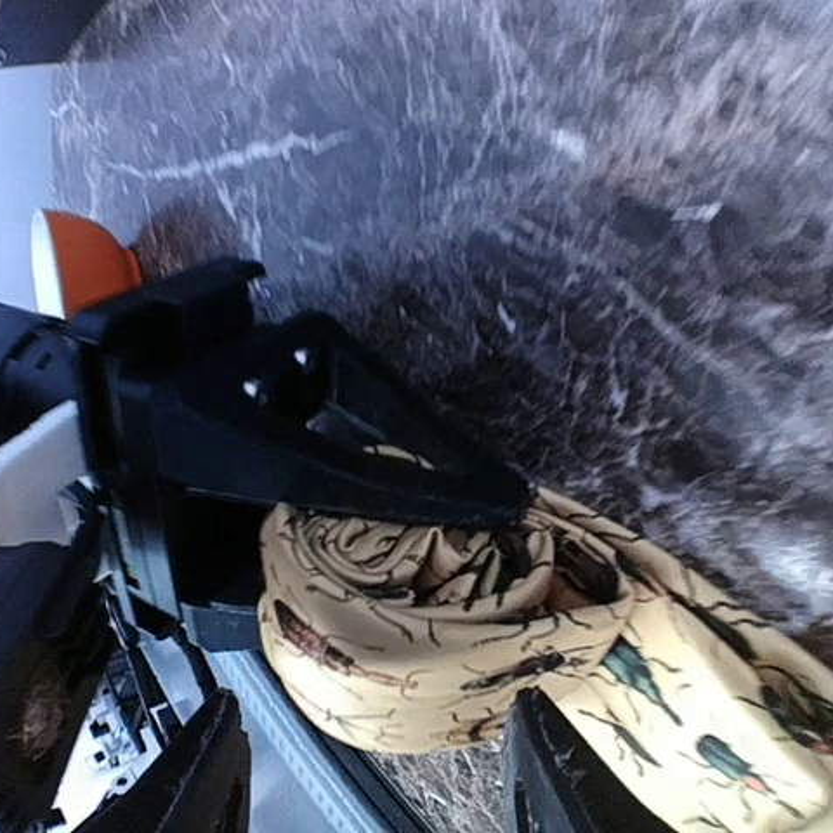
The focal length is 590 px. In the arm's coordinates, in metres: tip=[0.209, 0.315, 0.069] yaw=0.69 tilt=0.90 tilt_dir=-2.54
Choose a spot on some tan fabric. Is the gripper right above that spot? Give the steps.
Tan fabric: at (408, 634)
Going straight down, the gripper lands at: (579, 583)
Error right in the picture ≈ -0.007 m
Error up in the picture ≈ 0.009 m (measured parallel to the ground, though from here the point appears below the landing spot)
Picture right, in the arm's axes = (cos(yaw), sin(yaw)) = (cos(0.69), sin(0.69)) = (0.771, 0.637)
Picture up, in the arm's axes = (-sin(yaw), cos(yaw)) = (-0.637, 0.771)
Move = error right × picture right + error up × picture up = -0.007 × (0.771, 0.637) + 0.009 × (-0.637, 0.771) = (-0.011, 0.002) m
Goal = tip + move = (0.209, 0.315) + (-0.011, 0.002) = (0.198, 0.317) m
Length of the move = √((-0.011)² + 0.002²) = 0.011 m
Lined up (within 0.02 m)? 0.011 < 0.02, so yes
